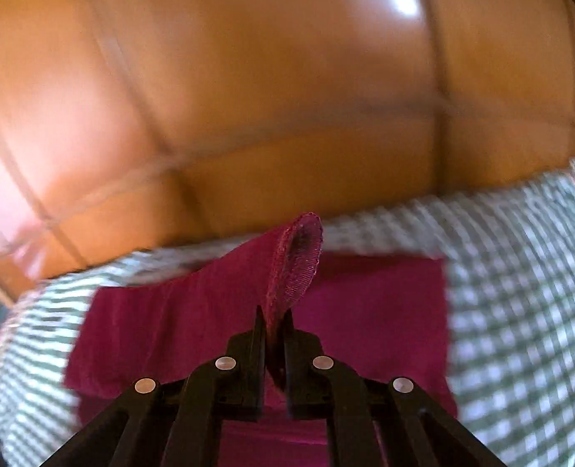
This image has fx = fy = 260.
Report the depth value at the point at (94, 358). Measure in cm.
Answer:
Close to 23.8 centimetres.
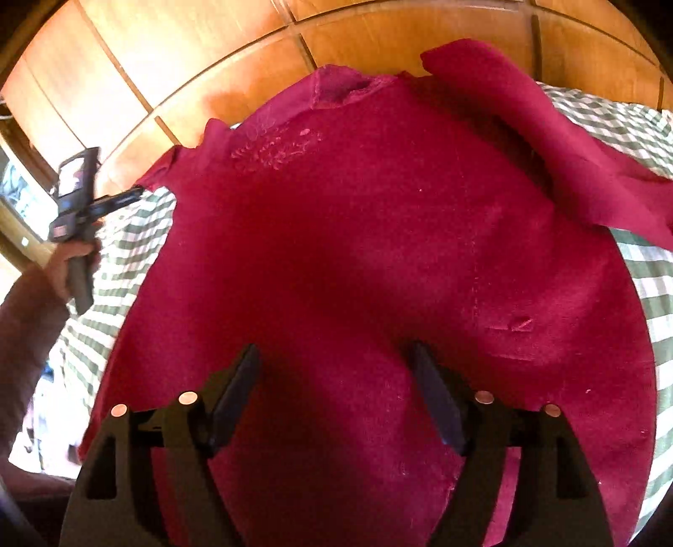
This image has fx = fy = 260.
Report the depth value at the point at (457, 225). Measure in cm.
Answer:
Close to 13.0 centimetres.
